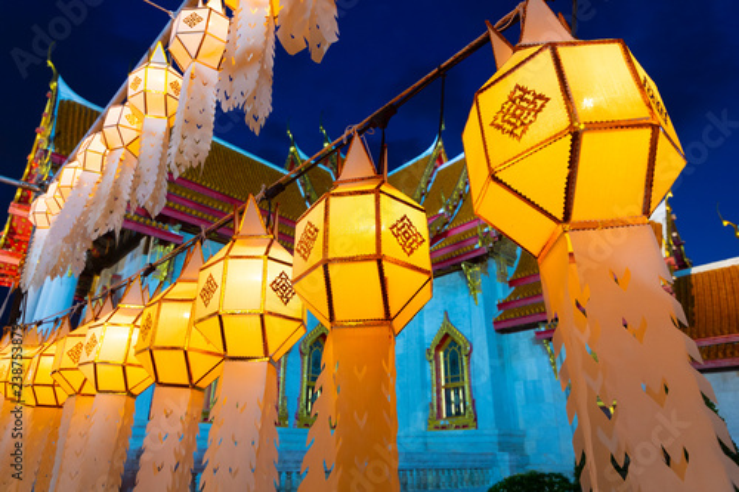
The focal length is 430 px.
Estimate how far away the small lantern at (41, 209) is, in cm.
473.4
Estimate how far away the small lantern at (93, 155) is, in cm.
389.1
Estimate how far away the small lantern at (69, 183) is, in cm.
414.5
